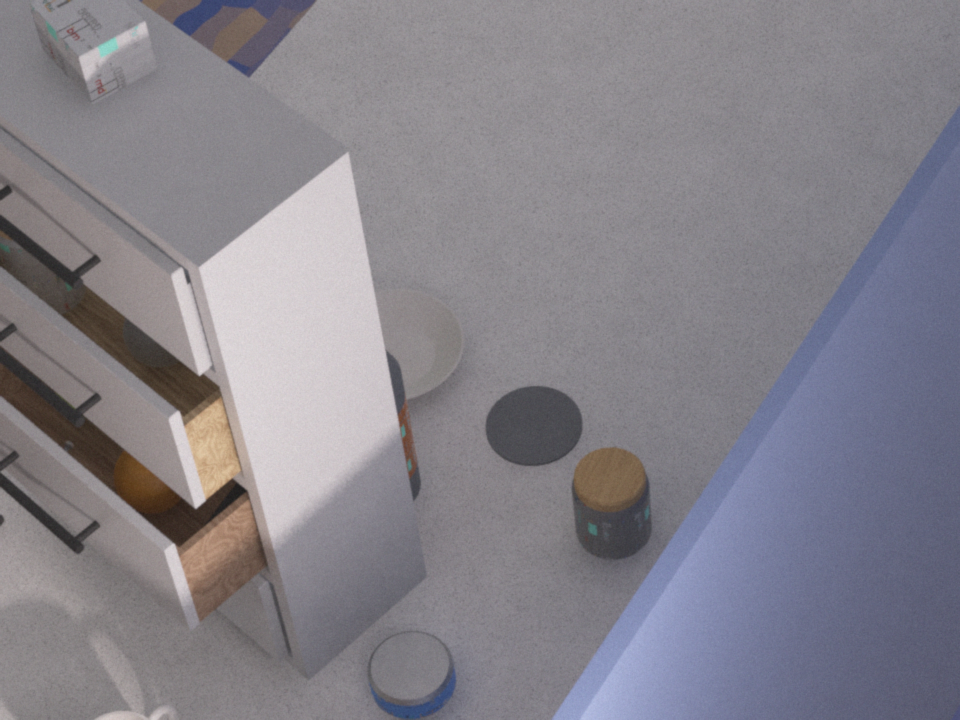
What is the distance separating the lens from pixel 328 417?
7.669 feet

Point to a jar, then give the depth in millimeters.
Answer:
[611,503], 2554 millimeters

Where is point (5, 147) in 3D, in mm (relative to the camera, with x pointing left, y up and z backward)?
(404, 181, -2207)

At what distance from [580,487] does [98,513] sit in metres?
0.485

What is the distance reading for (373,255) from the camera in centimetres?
291.2

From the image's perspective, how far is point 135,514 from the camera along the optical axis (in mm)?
2338

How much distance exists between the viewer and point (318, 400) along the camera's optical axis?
2.310 metres

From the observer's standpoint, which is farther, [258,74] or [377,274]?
[258,74]

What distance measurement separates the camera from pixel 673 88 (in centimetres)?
303.1

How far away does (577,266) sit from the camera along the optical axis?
2.876 m

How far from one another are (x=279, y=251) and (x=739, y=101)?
1005mm

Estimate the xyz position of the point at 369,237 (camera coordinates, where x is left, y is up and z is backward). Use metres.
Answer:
(0.125, 0.139, -2.929)

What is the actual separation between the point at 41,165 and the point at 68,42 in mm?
107

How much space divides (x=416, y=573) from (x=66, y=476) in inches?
15.85

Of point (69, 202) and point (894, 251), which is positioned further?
point (894, 251)

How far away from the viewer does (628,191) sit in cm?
293.8

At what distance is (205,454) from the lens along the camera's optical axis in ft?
7.473

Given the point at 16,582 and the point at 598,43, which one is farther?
the point at 598,43
